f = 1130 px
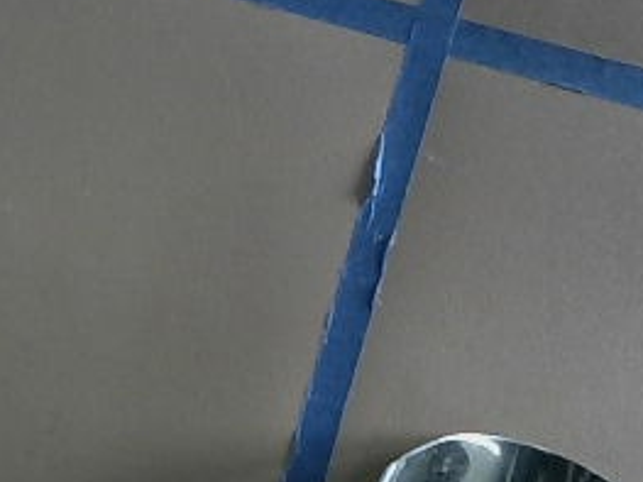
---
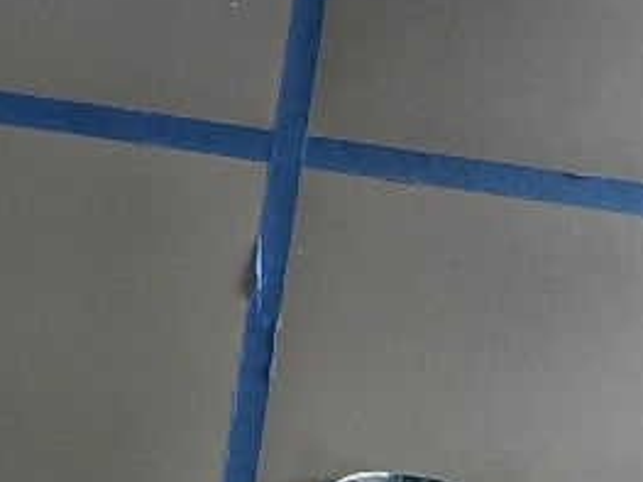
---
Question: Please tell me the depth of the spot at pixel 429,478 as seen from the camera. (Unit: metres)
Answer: 0.331 metres.

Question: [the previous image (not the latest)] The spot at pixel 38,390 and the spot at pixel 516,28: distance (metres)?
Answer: I get 0.150 metres.

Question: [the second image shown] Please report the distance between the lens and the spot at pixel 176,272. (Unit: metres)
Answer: Approximately 0.341 metres.

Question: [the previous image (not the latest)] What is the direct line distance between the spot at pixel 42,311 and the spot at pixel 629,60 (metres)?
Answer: Straight line: 0.159 metres.

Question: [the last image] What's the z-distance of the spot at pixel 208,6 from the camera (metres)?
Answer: 0.349 metres or so.

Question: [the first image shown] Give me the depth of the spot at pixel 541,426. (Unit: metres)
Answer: The camera is 0.277 metres from the spot at pixel 541,426.

